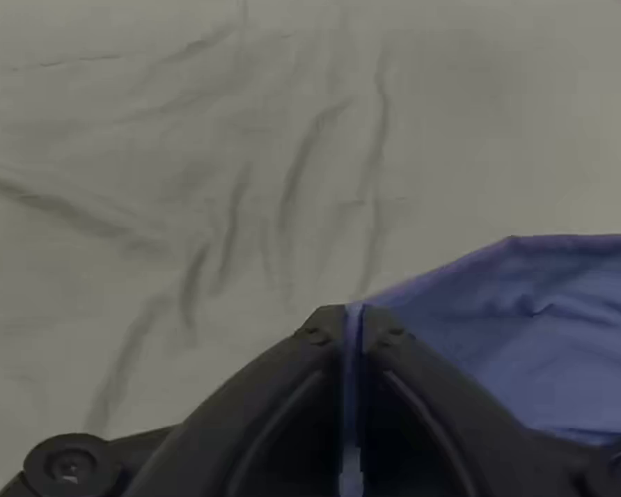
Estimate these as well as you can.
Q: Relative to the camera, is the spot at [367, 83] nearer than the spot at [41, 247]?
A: No.
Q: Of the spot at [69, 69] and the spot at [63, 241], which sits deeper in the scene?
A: The spot at [69, 69].
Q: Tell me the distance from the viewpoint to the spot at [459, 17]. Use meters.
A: About 0.427m.
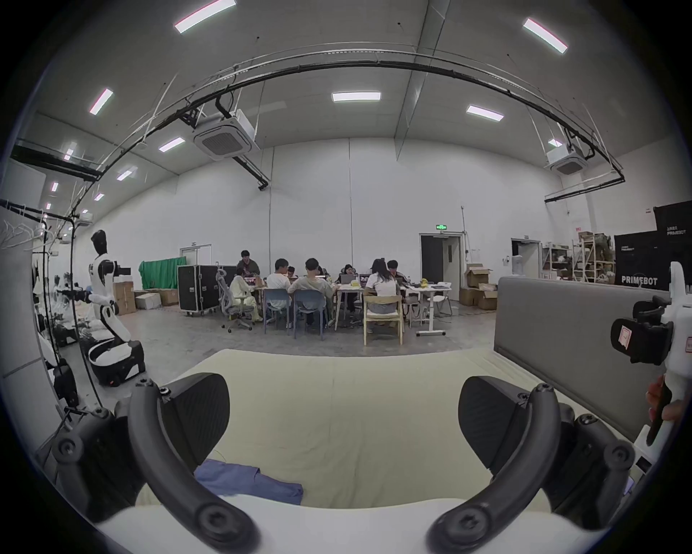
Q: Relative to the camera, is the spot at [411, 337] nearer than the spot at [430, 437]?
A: No.
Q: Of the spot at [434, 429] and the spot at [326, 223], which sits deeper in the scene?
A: The spot at [326, 223].
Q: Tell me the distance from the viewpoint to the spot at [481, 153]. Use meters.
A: About 5.638m.
